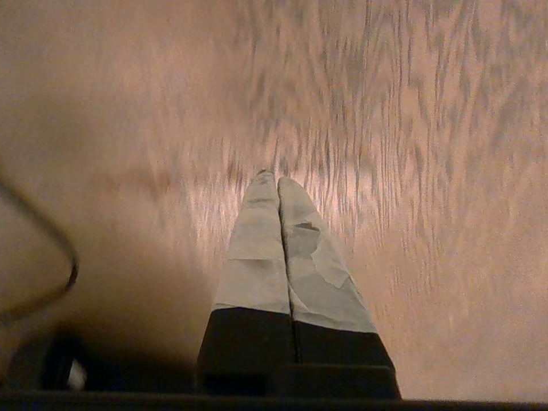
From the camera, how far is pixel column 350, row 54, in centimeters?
About 39.1 cm.
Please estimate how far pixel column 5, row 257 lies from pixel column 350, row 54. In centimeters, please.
About 51.0 cm.
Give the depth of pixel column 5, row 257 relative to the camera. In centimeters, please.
About 47.0 cm.
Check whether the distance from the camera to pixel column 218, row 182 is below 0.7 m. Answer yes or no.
Yes.
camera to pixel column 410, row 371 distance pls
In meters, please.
About 0.718 m.
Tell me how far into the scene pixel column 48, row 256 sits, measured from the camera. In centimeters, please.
About 47.8 cm.
